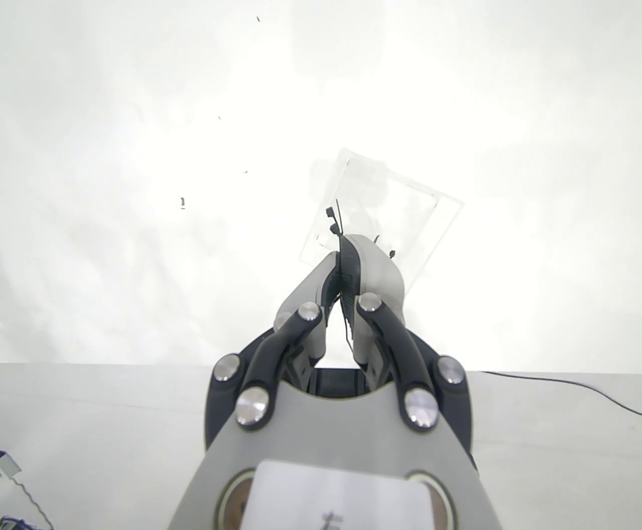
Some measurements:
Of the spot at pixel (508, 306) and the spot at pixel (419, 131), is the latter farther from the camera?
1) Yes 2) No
2

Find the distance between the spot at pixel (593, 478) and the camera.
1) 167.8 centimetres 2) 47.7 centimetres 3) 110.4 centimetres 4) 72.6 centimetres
3

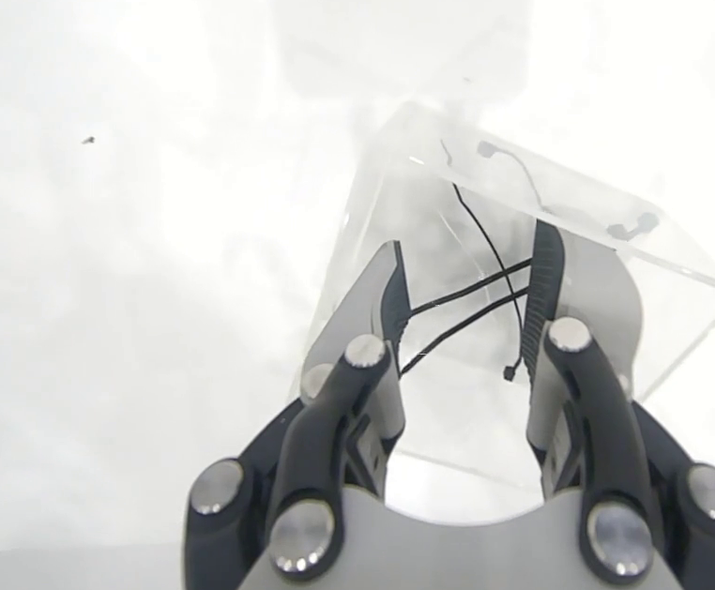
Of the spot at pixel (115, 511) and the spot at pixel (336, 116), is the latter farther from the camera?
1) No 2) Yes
1

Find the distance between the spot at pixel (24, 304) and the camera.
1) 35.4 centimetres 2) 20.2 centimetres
2

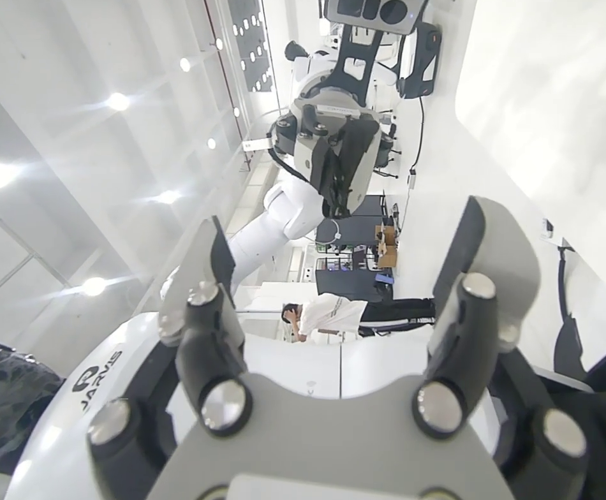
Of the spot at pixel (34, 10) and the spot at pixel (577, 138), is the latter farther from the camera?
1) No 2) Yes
1

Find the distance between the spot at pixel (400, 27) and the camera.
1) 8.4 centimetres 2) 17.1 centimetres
2

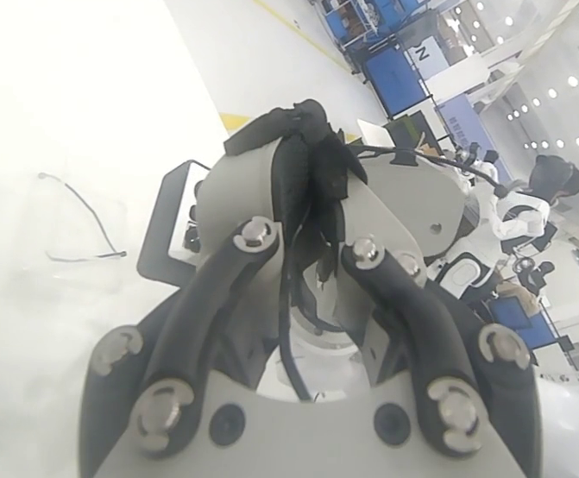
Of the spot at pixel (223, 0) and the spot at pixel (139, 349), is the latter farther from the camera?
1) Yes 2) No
2

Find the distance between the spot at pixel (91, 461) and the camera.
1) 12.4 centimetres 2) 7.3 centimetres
2

